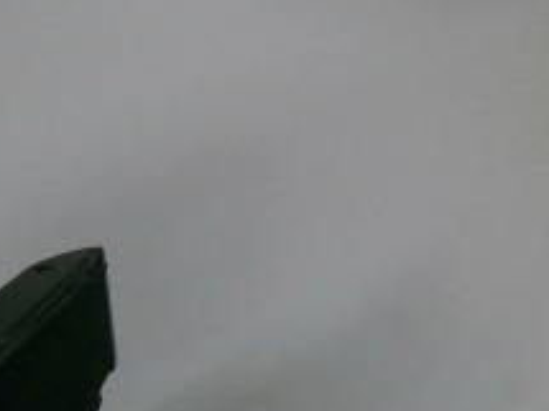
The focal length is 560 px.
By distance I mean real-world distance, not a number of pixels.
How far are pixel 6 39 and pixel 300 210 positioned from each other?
0.431ft

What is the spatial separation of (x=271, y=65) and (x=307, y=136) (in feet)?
0.128

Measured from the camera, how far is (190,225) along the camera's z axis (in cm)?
16.4

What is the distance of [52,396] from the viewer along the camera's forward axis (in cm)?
7.5

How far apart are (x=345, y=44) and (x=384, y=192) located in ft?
0.250

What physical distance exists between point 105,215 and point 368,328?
82mm

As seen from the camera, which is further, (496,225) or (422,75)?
(422,75)

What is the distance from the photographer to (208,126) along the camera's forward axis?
190 millimetres

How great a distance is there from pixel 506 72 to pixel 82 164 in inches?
6.37

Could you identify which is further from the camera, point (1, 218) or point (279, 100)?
point (279, 100)

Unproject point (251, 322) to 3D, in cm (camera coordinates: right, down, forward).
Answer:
(-0.6, 3.1, 14.5)

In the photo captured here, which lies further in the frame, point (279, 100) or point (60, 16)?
point (60, 16)

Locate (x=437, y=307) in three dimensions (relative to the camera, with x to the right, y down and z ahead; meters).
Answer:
(0.045, 0.028, 0.150)

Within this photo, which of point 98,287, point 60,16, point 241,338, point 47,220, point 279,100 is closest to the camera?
point 98,287

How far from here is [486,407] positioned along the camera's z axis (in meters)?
0.133

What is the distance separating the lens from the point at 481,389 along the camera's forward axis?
0.136 m

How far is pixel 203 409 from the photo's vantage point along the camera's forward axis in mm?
130

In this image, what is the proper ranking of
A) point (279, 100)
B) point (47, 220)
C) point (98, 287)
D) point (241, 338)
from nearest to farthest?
point (98, 287) < point (241, 338) < point (47, 220) < point (279, 100)

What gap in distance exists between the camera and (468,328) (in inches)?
5.78

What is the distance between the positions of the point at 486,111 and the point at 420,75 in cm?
2.9

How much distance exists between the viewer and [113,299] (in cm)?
14.7

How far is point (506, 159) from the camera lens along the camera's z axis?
0.616ft

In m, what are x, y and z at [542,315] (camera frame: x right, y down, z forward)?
(0.075, 0.031, 0.150)
